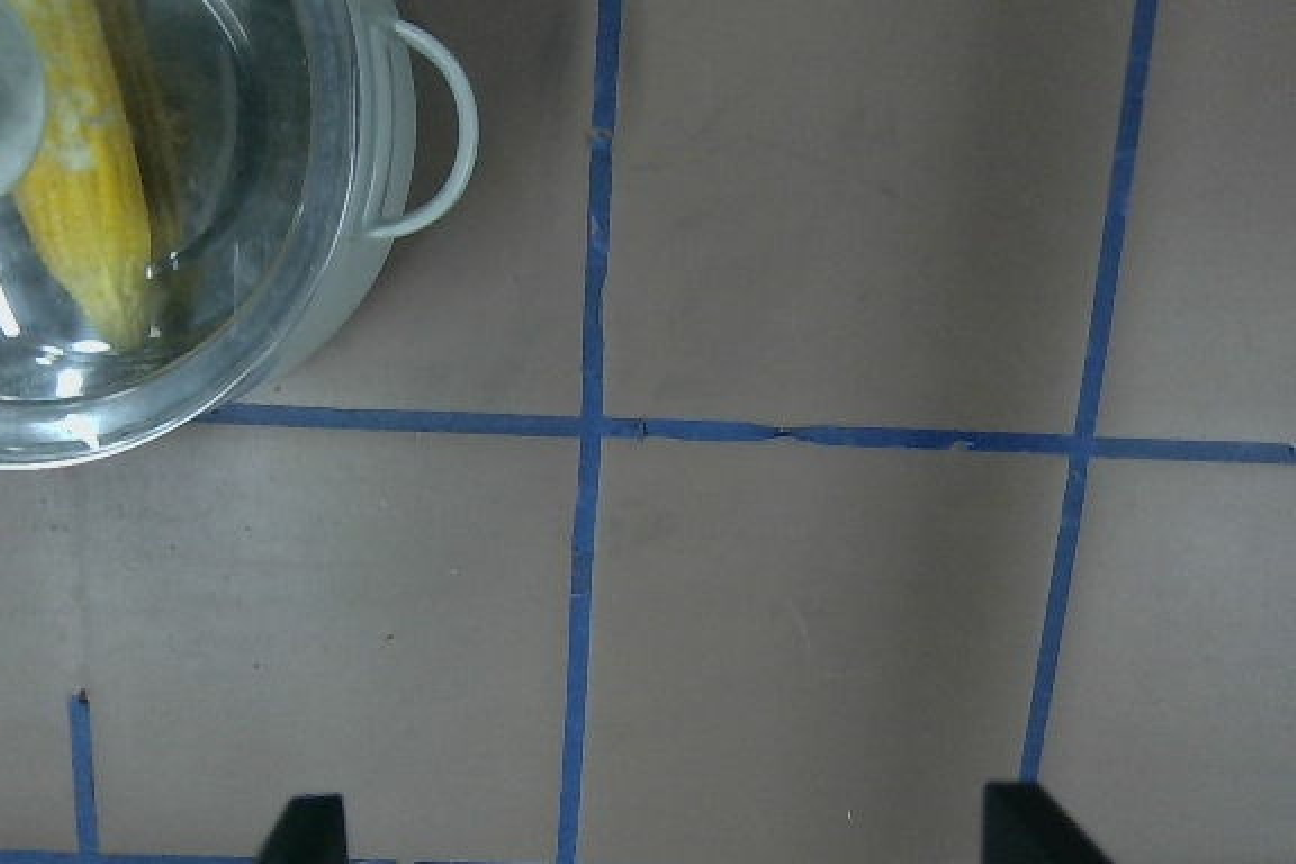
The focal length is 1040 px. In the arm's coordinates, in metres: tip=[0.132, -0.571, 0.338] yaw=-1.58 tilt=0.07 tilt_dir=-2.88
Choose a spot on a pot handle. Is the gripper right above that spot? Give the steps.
Pot handle: pixel (469, 127)
Where the gripper would land: (594, 438)
Error right in the image ≈ -0.043 m
Error up in the image ≈ 0.128 m
Image right, in the arm's axes = (cos(yaw), sin(yaw)) = (cos(-1.58), sin(-1.58)) = (-0.009, -1.000)
Image up, in the arm's axes = (-sin(yaw), cos(yaw)) = (1.000, -0.009)
Move = error right · image right + error up · image up = -0.043 · (-0.009, -1.000) + 0.128 · (1.000, -0.009) = (0.128, 0.042) m
Target = tip + move = (0.132, -0.571) + (0.128, 0.042) = (0.260, -0.529) m
Distance to move = √(0.128² + 0.042²) = 0.135 m
Lined up (within 0.02 m)? 0.135 ≥ 0.02, so no
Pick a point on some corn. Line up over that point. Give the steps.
Corn: pixel (84, 196)
Where the gripper would land: (594, 438)
Error right in the image ≈ -0.185 m
Error up in the image ≈ 0.108 m
Image right, in the arm's axes = (cos(yaw), sin(yaw)) = (cos(-1.58), sin(-1.58)) = (-0.009, -1.000)
Image up, in the arm's axes = (-sin(yaw), cos(yaw)) = (1.000, -0.009)
Move = error right · image right + error up · image up = -0.185 · (-0.009, -1.000) + 0.108 · (1.000, -0.009) = (0.110, 0.184) m
Target = tip + move = (0.132, -0.571) + (0.110, 0.184) = (0.242, -0.387) m
Distance to move = √(0.110² + 0.184²) = 0.214 m
Already lined up (within 0.02 m)? 0.214 ≥ 0.02, so no
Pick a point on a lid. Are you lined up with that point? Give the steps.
Lid: pixel (109, 84)
Where the gripper would land: (594, 438)
Error right in the image ≈ -0.178 m
Error up in the image ≈ 0.149 m
Image right, in the arm's axes = (cos(yaw), sin(yaw)) = (cos(-1.58), sin(-1.58)) = (-0.009, -1.000)
Image up, in the arm's axes = (-sin(yaw), cos(yaw)) = (1.000, -0.009)
Move = error right · image right + error up · image up = -0.178 · (-0.009, -1.000) + 0.149 · (1.000, -0.009) = (0.151, 0.177) m
Target = tip + move = (0.132, -0.571) + (0.151, 0.177) = (0.283, -0.394) m
Distance to move = √(0.151² + 0.177²) = 0.233 m
Lined up (within 0.02 m)? 0.233 ≥ 0.02, so no
